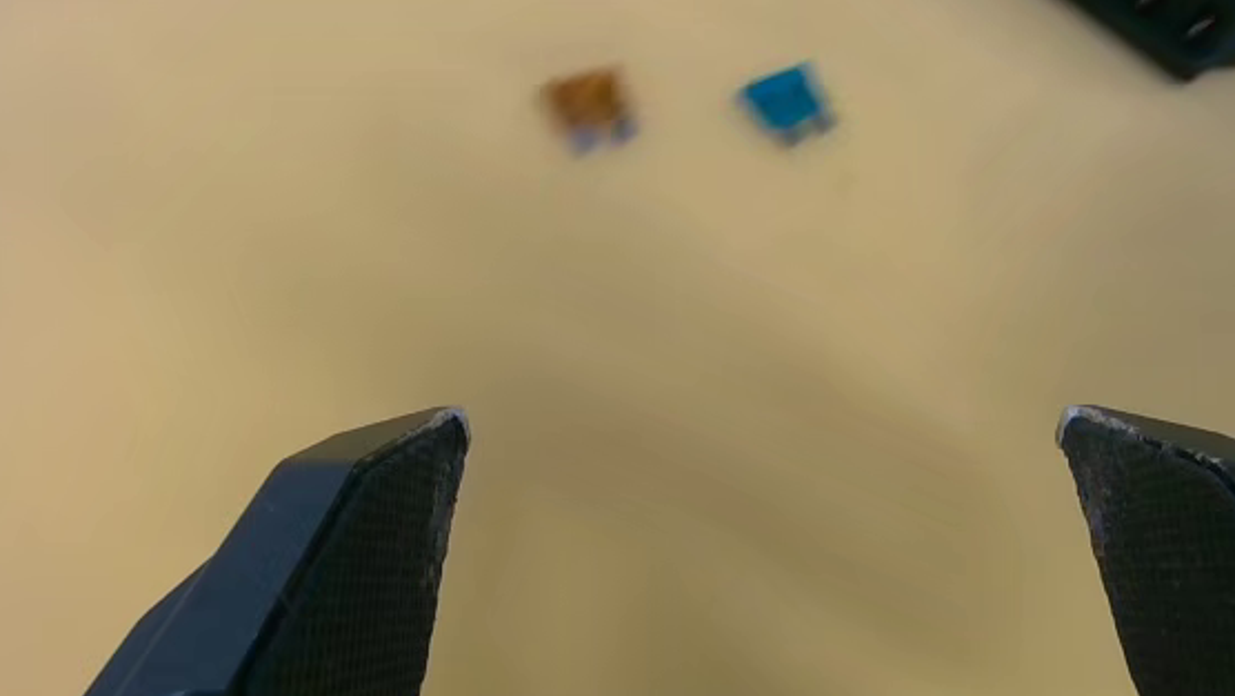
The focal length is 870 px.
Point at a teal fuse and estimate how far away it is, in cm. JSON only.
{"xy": [785, 98], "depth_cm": 21.2}
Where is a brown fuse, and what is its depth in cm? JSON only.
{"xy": [587, 110], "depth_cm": 20.5}
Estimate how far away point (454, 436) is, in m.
0.100
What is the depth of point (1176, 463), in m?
0.081
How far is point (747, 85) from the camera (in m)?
0.216
